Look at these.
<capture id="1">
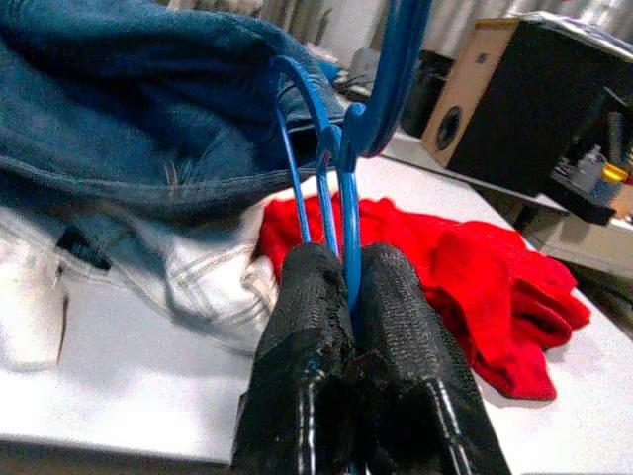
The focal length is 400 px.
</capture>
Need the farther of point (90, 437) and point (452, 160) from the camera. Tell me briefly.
Farther: point (452, 160)

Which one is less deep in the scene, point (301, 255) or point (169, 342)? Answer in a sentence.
Point (301, 255) is the nearer one.

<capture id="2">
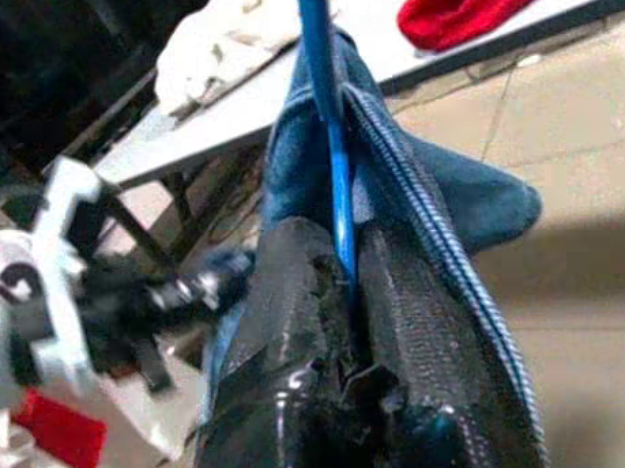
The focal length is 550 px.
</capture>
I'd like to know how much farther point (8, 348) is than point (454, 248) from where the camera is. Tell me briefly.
Roughly 0.210 meters farther from the camera.

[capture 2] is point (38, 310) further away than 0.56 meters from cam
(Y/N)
N.

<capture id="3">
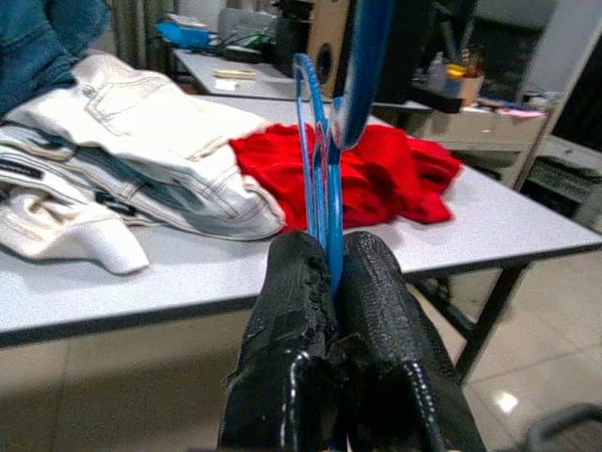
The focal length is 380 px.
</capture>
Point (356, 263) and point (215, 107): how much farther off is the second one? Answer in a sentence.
It's 0.499 meters deeper.

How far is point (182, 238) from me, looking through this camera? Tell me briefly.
About 0.350 meters.

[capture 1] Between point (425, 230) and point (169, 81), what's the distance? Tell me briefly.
Around 0.276 meters, point to point.

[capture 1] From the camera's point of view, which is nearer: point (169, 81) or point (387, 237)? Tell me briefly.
Should be point (169, 81).

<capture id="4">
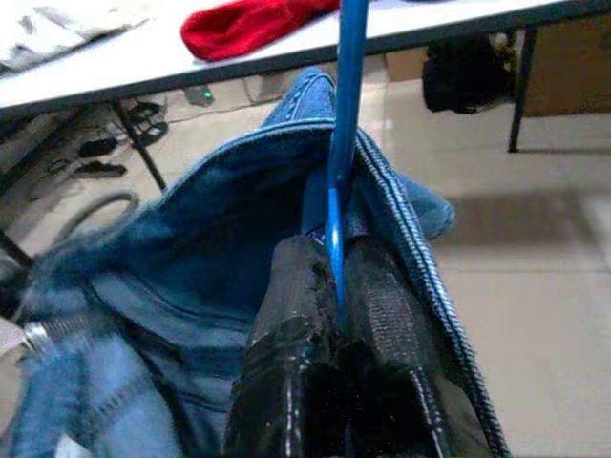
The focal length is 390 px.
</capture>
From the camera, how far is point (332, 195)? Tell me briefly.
0.089 meters, roughly.

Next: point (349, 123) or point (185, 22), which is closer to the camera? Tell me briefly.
Going with point (349, 123).

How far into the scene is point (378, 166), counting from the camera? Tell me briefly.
0.084 meters or so.

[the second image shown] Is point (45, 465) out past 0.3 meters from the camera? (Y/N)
Y.

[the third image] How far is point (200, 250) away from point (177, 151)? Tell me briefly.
Somewhere around 0.109 meters.

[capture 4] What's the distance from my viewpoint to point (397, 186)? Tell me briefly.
Looks like 0.081 meters.

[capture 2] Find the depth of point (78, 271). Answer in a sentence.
Point (78, 271) sits about 0.287 meters away.

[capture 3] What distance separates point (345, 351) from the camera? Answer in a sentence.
That's 0.062 meters.

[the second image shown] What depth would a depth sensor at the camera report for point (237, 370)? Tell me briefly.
Roughly 0.063 meters.

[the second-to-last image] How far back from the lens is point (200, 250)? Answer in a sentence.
It's roughly 0.339 meters from the lens.

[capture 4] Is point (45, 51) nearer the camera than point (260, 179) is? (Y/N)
N.

